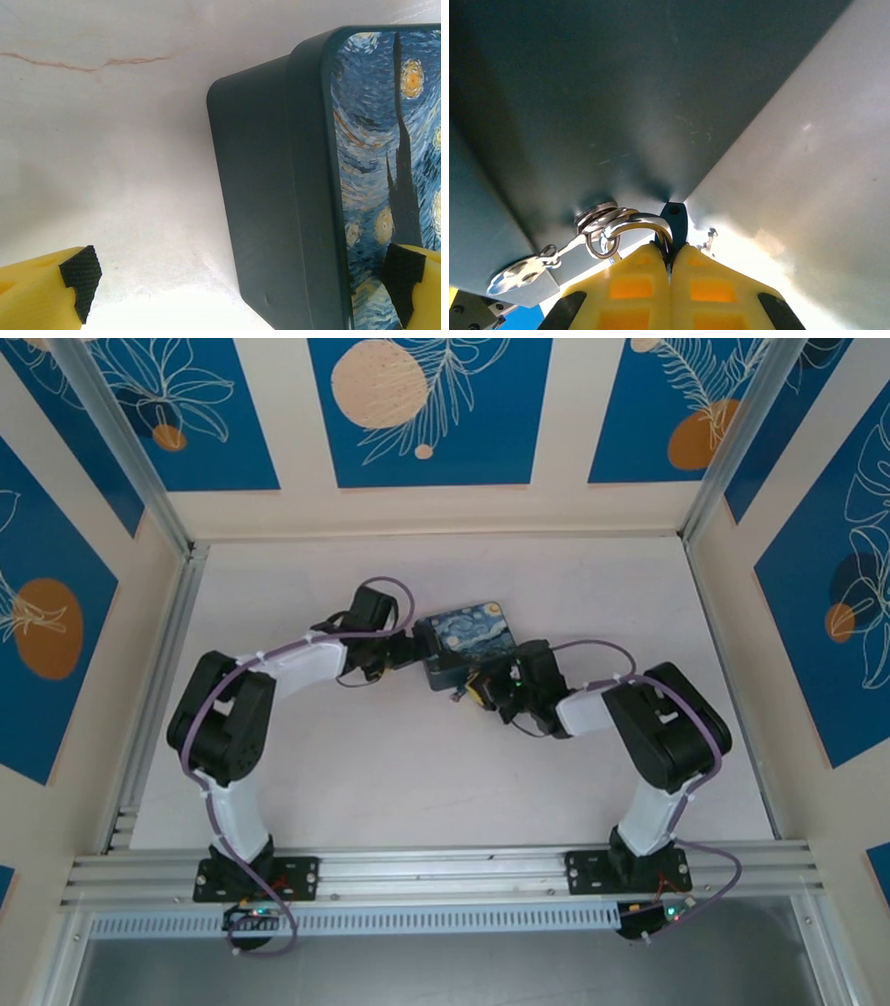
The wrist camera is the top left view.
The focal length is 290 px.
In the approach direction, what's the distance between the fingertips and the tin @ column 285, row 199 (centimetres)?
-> 1.3 cm
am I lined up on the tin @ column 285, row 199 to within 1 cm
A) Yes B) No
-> B
